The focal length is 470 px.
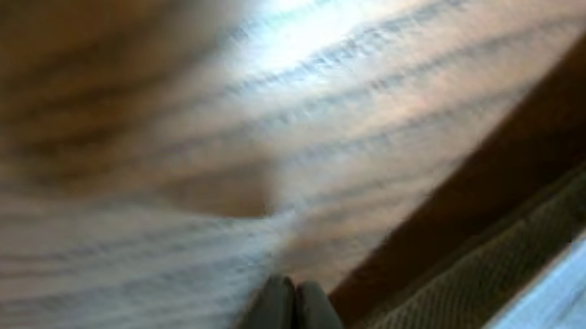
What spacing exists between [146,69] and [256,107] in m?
0.024

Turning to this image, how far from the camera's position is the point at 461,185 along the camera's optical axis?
123 millimetres

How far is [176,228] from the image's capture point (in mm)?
111

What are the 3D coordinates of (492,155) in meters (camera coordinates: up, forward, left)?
(0.003, 0.121, -0.052)

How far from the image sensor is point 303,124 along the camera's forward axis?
0.354ft

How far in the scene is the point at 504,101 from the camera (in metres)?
0.117

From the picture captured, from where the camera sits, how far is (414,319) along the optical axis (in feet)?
0.417

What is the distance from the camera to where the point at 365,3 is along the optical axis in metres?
0.101

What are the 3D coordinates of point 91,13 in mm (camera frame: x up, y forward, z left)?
(30, 91, 40)

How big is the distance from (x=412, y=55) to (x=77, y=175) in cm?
7.9

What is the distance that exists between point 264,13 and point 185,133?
0.031 m

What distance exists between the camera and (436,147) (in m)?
0.117

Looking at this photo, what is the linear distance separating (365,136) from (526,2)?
0.164 feet

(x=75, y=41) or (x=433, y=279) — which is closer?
(x=75, y=41)

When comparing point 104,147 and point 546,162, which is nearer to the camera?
point 104,147

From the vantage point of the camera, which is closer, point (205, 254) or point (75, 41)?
point (75, 41)

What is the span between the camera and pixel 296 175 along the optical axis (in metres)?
0.112

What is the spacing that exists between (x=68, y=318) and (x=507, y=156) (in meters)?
0.116

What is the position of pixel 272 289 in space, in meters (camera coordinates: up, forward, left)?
(-0.022, 0.087, 0.004)

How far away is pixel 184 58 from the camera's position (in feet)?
0.319
